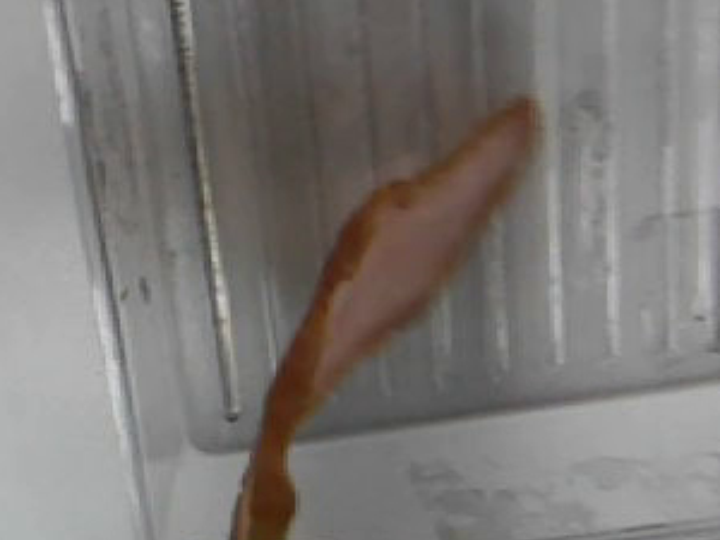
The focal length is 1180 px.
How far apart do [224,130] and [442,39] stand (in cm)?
4.3

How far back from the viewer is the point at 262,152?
224 millimetres

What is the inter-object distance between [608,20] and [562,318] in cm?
5.7

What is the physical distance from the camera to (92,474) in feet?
0.783

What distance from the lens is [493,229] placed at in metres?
0.234

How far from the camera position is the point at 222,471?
242mm

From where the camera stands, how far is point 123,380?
0.234m

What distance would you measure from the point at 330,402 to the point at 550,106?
0.233 ft

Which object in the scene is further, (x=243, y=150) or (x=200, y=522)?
(x=200, y=522)

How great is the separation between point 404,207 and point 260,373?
4.4 cm

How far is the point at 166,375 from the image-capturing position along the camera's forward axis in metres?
0.234

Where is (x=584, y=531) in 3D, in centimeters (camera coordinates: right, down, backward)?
(3.8, 4.5, -20.7)

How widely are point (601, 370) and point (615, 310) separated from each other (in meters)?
0.013

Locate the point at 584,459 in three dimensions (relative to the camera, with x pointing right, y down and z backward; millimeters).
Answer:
(46, 39, -249)

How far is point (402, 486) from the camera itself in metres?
0.223

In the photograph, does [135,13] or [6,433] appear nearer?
[135,13]

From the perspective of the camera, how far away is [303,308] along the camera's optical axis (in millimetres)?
233

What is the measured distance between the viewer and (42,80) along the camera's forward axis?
0.215 meters

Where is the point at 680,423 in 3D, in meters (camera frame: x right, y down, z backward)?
(0.066, 0.032, -0.253)

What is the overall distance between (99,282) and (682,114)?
0.116m

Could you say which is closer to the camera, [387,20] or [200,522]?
[387,20]
